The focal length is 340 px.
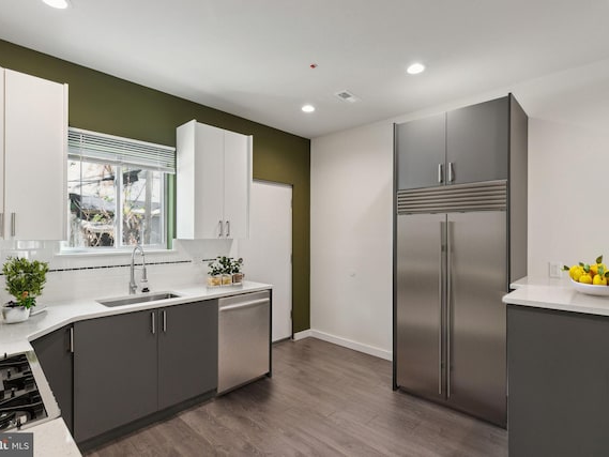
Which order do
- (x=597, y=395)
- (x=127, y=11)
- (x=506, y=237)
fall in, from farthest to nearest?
(x=506, y=237), (x=127, y=11), (x=597, y=395)

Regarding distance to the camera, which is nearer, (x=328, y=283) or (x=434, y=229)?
(x=434, y=229)

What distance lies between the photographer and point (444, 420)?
271cm

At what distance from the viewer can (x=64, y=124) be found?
230cm

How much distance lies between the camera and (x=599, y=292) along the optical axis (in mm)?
1885

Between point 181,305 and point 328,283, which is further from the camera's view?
point 328,283

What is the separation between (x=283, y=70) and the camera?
113 inches

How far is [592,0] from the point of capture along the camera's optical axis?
6.53ft

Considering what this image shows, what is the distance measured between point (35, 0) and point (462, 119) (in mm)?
2996

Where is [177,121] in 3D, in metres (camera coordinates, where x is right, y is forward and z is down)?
(-1.25, 3.37, -1.05)

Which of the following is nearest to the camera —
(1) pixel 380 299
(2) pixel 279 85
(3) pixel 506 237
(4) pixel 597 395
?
(4) pixel 597 395

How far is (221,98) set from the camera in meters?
3.46

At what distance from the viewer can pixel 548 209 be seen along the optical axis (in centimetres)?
291

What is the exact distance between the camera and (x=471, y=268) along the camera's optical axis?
2765 millimetres

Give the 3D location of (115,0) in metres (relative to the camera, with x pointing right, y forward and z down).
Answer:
(-1.10, 1.99, -1.32)

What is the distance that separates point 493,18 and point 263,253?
318cm

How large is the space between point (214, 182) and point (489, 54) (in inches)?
99.1

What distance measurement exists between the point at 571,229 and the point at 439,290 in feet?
3.74

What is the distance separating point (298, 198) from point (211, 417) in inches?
112

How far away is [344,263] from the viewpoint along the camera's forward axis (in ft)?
14.6

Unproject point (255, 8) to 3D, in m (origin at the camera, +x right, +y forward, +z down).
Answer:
(-0.30, 2.07, -1.33)

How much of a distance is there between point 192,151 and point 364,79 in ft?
5.51

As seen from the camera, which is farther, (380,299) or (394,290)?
(380,299)
